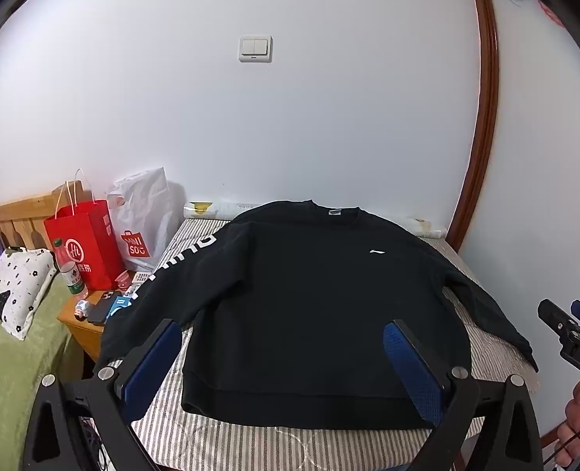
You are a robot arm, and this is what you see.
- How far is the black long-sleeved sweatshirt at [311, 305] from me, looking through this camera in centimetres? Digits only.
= 44.9
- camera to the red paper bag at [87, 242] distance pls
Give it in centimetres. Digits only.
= 52.5
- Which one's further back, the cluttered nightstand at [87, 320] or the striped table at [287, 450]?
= cluttered nightstand
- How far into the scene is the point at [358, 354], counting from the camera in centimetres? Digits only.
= 35.7
